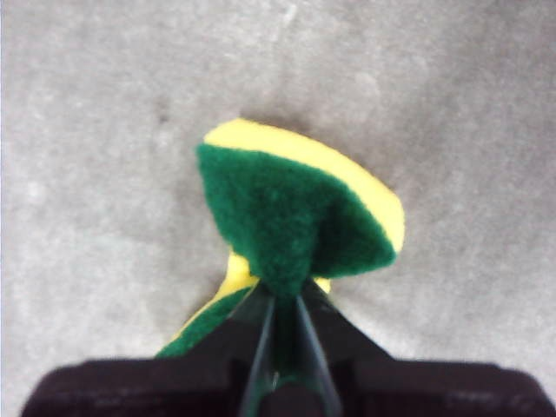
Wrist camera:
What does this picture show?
It shows a dark gripper squeezing a soft green and yellow item, possibly a sponge, over a plain grey surface.

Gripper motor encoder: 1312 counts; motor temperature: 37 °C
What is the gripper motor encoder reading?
1312 counts

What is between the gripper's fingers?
A soft green and yellow item

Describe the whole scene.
A soft green and yellow object, pinched in the middle, is seen from above against a mottled grey surface. Dark, blurry gripper fingers reach in from the bottom edge and appear to be holding it. Nothing else stands out on the surface.

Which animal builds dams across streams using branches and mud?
The beaver

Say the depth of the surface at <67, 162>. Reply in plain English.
Along the camera's viewing axis, the surface at <67, 162> is 141 mm out.

